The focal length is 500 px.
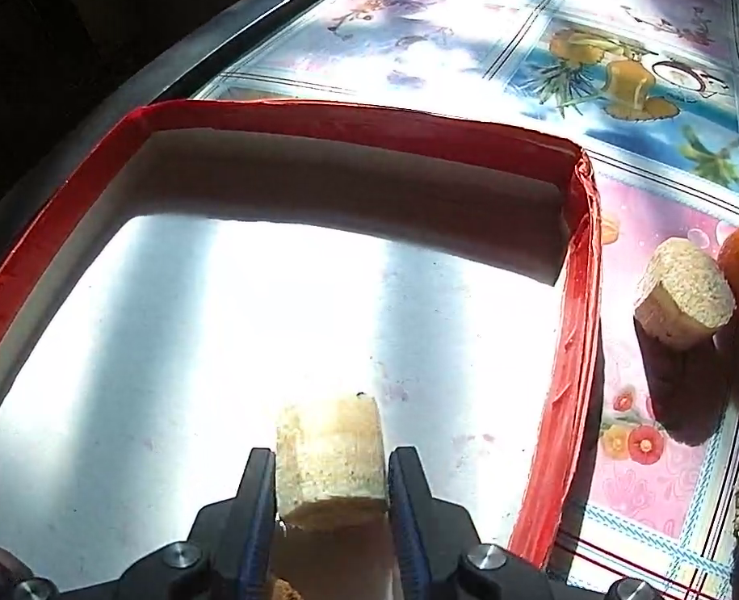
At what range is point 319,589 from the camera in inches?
4.34

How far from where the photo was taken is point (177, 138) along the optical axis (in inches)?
8.48

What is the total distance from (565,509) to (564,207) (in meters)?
0.096

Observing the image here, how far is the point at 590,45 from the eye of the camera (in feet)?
0.801

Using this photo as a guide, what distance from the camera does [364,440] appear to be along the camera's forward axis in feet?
0.363

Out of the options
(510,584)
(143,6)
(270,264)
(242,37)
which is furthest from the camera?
(143,6)

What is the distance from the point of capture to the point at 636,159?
186 millimetres

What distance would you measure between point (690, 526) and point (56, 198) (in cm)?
25.6

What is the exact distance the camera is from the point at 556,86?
0.722 ft

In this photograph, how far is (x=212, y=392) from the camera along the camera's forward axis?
0.147 metres

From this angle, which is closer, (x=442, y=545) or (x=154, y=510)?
(x=442, y=545)

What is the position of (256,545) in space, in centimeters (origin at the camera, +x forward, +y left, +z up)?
(7.9, 2.0, -4.4)

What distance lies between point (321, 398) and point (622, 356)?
9.3cm

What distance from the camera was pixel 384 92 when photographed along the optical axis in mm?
233

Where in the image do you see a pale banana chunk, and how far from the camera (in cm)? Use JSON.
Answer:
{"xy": [332, 468], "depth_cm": 10.4}

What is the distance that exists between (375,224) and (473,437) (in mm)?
84

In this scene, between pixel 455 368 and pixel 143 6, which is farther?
pixel 143 6

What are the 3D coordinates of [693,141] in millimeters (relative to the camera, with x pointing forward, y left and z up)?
(189, -153, 77)
